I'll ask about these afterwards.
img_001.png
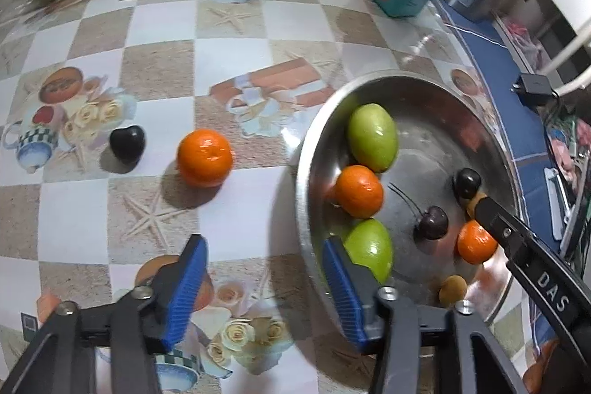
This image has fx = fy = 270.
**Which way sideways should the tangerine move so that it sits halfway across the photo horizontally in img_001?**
Right.

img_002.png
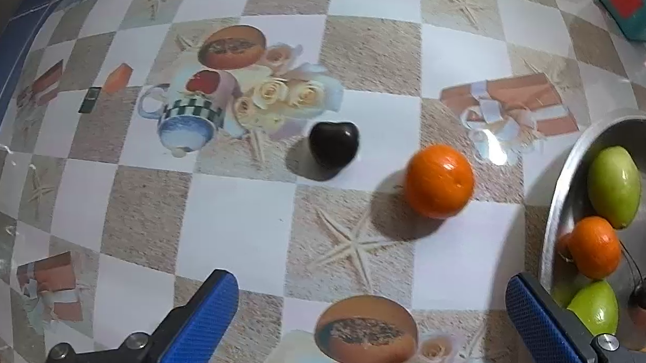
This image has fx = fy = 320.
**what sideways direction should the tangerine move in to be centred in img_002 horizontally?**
Left.

